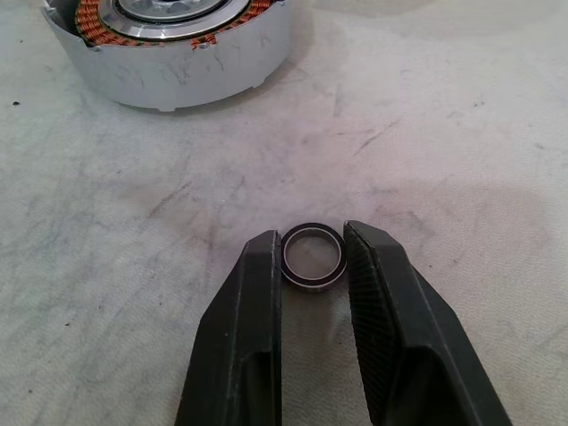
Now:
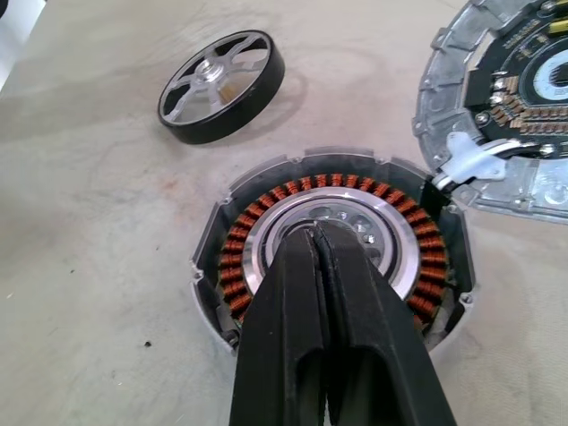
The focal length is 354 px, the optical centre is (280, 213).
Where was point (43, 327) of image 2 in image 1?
out of view
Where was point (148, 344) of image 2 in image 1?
[16, 103]
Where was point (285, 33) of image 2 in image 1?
out of view
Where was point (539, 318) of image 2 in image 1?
[350, 53]
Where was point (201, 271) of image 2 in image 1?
[52, 8]
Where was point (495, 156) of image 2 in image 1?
out of view
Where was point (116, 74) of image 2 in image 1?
out of view
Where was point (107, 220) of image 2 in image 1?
out of view
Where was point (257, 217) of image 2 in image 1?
out of view
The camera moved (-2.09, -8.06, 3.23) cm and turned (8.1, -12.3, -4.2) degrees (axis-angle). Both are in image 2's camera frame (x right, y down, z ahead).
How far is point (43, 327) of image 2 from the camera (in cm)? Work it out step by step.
In image 1: out of view, so can't triangulate
Depth ≈ 14.9 cm
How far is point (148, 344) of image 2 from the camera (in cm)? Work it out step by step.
In image 1: (16, 103)
Lens distortion: small
Corrected for the turn = (16, 103) rotated by (-8.1, 12.3, 4.2) degrees = (131, 152)
Parallax in y = 152 − 344 = -192 px
Pixels from centre = 152 − 213 = -61 px
Depth = (focal length × move down − pixels from centre × move ahead) / parallax = (354 × (-8.06) − (-61) × 3.23) / (-192) = (-2853.24 − (-197.03)) / (-192) = -2656.21 / (-192) = 13.8 cm
